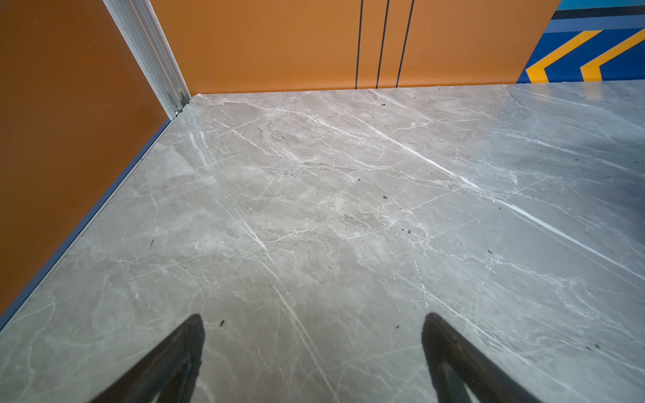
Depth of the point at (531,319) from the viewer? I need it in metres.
0.155
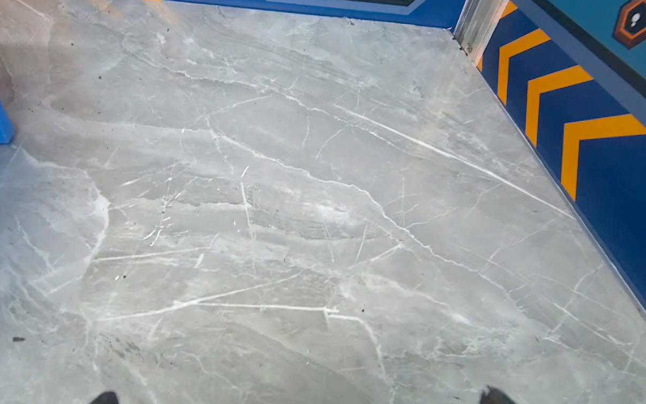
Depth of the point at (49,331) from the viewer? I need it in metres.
0.186
